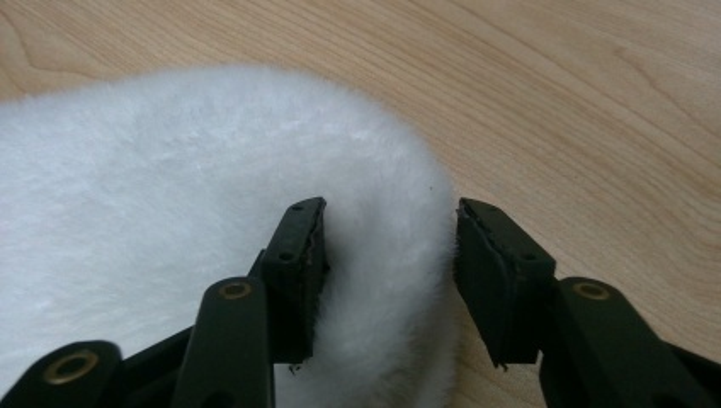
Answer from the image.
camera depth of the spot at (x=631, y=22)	0.126 meters.
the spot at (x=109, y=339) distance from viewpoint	0.103 meters.
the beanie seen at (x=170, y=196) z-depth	0.108 meters.
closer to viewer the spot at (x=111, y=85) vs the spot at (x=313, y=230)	The spot at (x=313, y=230).
